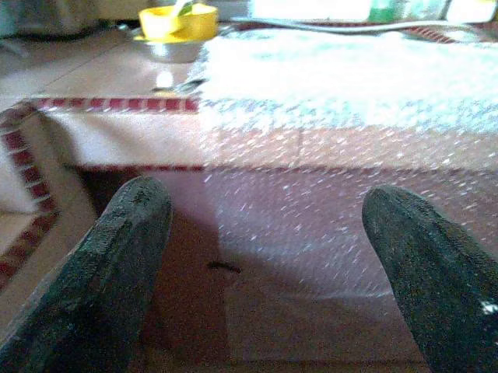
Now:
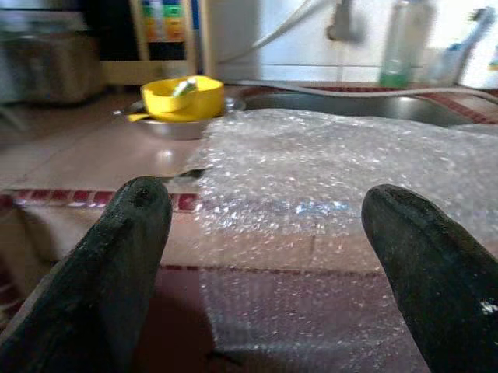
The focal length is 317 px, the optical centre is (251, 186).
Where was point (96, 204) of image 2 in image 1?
[111, 109]
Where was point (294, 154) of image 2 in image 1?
[284, 64]
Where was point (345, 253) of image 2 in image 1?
[326, 144]
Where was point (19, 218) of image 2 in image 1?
[42, 122]
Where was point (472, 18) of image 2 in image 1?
out of view
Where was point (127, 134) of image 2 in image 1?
[127, 58]
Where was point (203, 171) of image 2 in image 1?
[203, 79]
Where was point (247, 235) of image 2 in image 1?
[244, 129]
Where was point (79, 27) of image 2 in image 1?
out of view
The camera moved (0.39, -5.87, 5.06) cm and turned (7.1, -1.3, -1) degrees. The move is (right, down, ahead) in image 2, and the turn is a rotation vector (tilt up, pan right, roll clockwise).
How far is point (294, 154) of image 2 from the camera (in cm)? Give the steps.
Match in image 1: (284, 64)
Lens distortion: small
Corrected for the turn = (284, 64) rotated by (-7.1, 1.3, 1) degrees = (292, 108)
Disparity in y = 108 − 154 = -46 px
Pixels from centre = 108 − 186 = -78 px
Depth = (focal length × move down − pixels from centre × move ahead) / disparity = (317 × (-5.87) − (-78) × 5.06) / (-46) = (-1860.79 − (-394.68)) / (-46) = -1466.11 / (-46) = 31.9 cm
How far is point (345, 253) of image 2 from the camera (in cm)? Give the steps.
Match in image 1: (326, 144)
Lens distortion: small
Corrected for the turn = (326, 144) rotated by (-7.1, 1.3, 1) degrees = (333, 185)
Disparity in y = 185 − 253 = -68 px
Pixels from centre = 185 − 186 = -1 px
Depth = (focal length × move down − pixels from centre × move ahead) / disparity = (317 × (-5.87) − (-1) × 5.06) / (-68) = (-1860.79 − (-5.06)) / (-68) = -1855.73 / (-68) = 27.3 cm
